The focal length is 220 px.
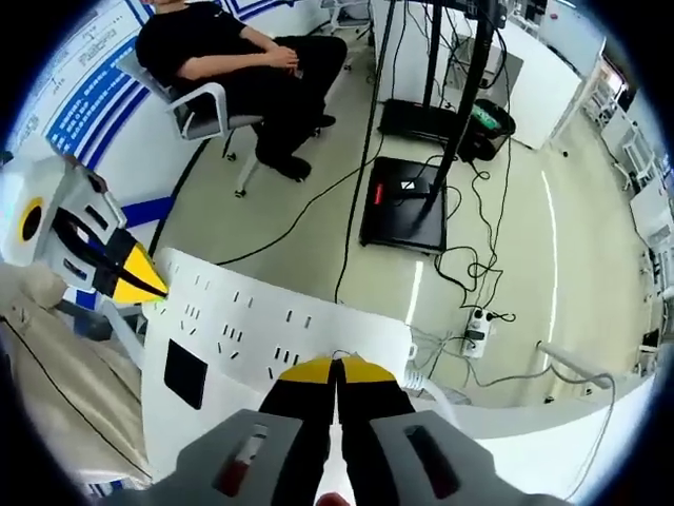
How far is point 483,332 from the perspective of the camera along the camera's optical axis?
691 millimetres

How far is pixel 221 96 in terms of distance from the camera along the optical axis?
47.3 cm

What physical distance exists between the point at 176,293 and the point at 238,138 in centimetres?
150.9

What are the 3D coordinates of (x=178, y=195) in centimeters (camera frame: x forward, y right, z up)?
(121.4, -111.0, 42.0)

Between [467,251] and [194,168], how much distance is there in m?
1.771

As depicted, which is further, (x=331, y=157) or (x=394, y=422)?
(x=331, y=157)

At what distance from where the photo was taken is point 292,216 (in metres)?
1.031

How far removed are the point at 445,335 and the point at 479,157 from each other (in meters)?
0.964

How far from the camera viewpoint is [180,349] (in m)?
0.144

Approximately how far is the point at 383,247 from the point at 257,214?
644 mm

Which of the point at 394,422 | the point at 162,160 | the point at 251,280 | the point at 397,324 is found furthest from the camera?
the point at 162,160

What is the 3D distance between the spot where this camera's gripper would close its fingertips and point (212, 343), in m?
0.100

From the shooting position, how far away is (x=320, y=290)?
923mm

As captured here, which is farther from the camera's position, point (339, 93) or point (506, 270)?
point (339, 93)

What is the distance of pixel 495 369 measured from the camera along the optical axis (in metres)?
0.692

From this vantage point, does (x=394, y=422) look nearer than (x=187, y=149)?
Yes

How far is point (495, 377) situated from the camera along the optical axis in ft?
2.235

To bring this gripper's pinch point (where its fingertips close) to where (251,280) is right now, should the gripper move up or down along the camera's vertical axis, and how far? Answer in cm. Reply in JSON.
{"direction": "up", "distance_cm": 3.8}

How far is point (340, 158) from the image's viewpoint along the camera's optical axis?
1.088 metres

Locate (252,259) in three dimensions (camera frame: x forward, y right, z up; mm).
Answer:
(1003, -405, -20)

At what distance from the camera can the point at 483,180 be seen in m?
0.937

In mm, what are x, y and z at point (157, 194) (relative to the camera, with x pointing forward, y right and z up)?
(1048, -1174, 400)

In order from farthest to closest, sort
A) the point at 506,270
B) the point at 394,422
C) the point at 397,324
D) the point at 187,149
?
the point at 187,149 → the point at 506,270 → the point at 397,324 → the point at 394,422

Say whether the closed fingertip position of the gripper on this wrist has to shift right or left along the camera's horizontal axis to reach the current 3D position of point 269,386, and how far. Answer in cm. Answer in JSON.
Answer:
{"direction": "left", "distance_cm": 5.4}

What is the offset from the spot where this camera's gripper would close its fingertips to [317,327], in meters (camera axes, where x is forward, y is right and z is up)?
(0.000, -0.023, 0.012)

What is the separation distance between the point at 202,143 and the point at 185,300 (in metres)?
1.694

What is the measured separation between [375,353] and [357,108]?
4.880 feet
